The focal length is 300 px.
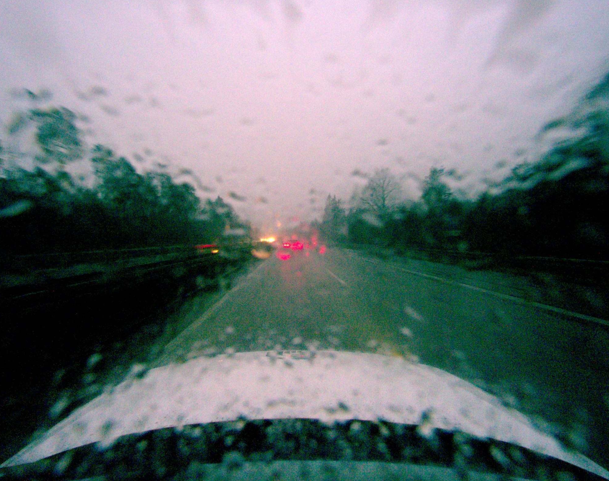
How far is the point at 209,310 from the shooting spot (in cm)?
632

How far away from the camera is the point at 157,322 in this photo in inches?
219

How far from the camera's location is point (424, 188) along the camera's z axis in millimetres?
19383

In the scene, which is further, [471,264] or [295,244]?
[295,244]

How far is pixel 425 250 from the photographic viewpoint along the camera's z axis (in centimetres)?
1953

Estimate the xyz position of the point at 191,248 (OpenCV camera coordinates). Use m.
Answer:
(-4.36, 0.30, 11.18)

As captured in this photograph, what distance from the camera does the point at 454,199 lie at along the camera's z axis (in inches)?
745

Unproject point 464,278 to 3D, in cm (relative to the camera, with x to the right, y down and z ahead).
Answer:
(966, 229, 1880)

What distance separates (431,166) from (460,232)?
4.42 m

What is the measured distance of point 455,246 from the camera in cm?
1899

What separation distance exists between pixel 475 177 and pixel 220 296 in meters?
17.1

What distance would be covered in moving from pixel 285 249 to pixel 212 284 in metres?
15.3

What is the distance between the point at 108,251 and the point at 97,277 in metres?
0.72

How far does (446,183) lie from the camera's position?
1900 centimetres

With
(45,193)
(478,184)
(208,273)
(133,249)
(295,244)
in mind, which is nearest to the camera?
(133,249)

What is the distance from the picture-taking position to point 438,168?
19.0 m

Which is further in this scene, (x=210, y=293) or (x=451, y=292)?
(x=451, y=292)

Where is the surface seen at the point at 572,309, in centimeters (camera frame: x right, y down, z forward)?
(544, 139, 645)

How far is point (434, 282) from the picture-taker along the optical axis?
19.2m

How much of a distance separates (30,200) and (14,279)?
42087 millimetres

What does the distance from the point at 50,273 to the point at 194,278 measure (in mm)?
4556

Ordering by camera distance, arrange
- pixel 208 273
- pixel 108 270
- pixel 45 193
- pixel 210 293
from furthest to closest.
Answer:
pixel 45 193 > pixel 208 273 > pixel 210 293 > pixel 108 270
